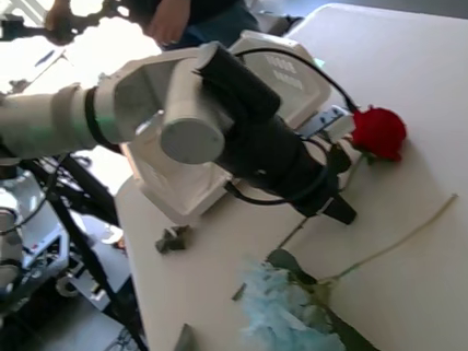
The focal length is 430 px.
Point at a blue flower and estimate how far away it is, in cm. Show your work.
Position in the image: (284, 318)
Edges: (268, 348), (315, 301)
Size in the image = √((315 - 268)² + (348 - 301)²) = 66 px
True size ≈ 7.0 cm
Depth = focal length · true size / size in the image = 430 · 7.0 / 66 = 45.6 cm
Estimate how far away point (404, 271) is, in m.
0.476
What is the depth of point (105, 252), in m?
2.153
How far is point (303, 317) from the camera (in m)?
0.448
